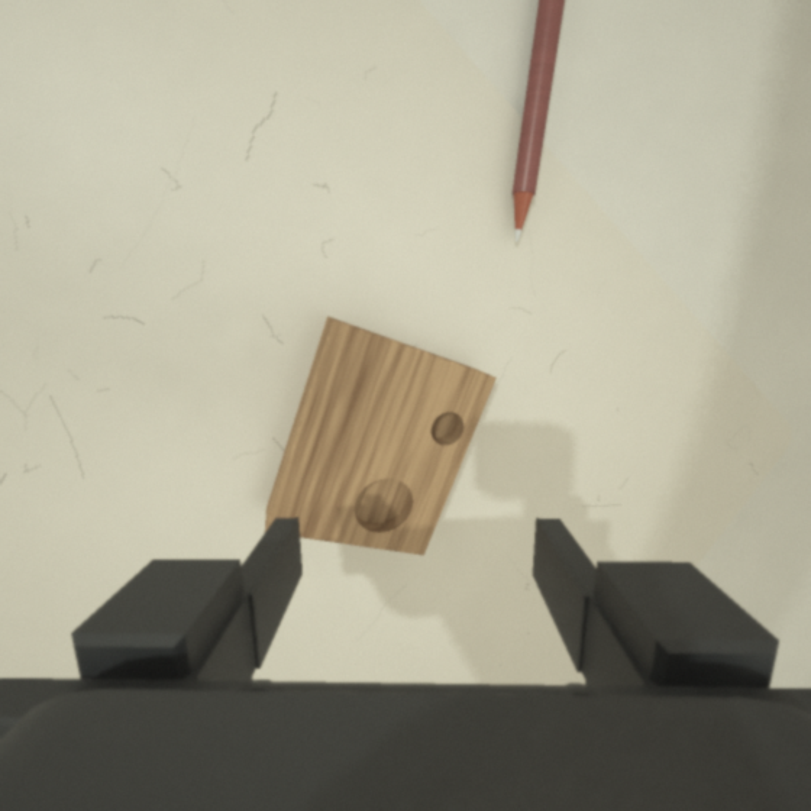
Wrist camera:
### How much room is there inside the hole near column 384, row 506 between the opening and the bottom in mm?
7 millimetres

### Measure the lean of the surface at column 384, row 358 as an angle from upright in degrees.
90°

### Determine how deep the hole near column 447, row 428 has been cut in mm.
9 millimetres

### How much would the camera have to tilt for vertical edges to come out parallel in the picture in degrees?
66°

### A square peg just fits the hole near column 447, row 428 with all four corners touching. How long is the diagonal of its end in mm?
14 millimetres

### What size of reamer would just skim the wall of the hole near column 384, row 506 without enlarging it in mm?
24 millimetres

